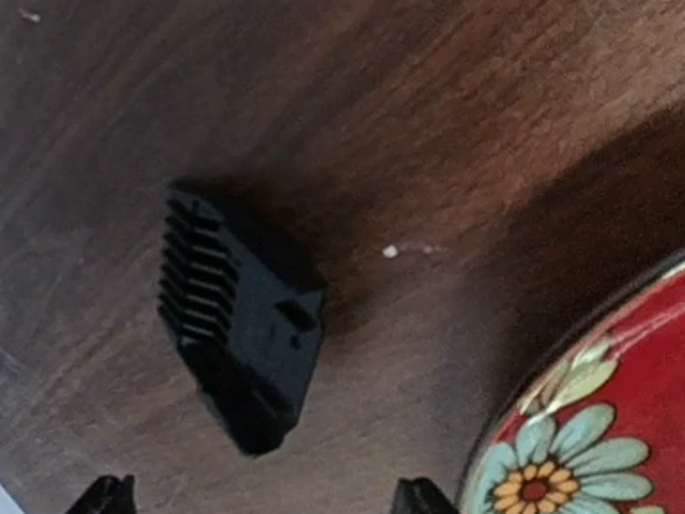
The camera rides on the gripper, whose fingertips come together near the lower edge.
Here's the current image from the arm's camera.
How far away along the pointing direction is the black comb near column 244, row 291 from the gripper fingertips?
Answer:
1.9in
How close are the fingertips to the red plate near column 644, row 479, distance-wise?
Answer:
3.2in
